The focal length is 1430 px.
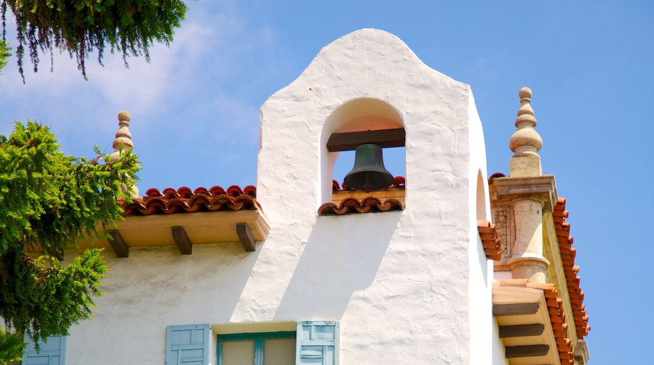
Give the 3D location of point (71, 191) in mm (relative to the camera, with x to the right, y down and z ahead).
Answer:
(-1887, 67, 10523)

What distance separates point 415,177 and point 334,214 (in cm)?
89

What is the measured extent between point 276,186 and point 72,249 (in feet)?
7.05

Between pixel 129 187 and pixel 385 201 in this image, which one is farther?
pixel 385 201

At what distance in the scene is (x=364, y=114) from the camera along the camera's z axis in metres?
15.1

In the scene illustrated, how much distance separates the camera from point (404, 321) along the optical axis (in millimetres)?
13531

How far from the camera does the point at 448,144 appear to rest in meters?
14.4

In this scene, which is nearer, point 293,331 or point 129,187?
point 129,187

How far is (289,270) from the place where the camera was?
14.0 m

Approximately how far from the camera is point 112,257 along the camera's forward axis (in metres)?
14.4

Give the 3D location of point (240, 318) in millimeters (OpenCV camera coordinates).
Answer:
(-838, 1320, 13820)

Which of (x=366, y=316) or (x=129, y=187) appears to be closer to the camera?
(x=129, y=187)

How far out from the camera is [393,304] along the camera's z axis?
1362 cm

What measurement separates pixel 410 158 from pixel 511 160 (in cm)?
414

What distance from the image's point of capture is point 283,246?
14094 millimetres

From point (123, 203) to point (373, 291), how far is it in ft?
8.50

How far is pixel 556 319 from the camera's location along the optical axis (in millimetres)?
15656

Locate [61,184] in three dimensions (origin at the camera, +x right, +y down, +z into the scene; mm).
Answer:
(-1949, 16, 10461)

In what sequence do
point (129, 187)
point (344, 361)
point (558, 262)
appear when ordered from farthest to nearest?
point (558, 262) → point (344, 361) → point (129, 187)

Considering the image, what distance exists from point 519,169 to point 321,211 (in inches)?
183

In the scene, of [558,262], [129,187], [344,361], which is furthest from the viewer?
[558,262]

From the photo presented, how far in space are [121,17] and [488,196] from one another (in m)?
5.97

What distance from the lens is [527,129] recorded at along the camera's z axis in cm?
1869
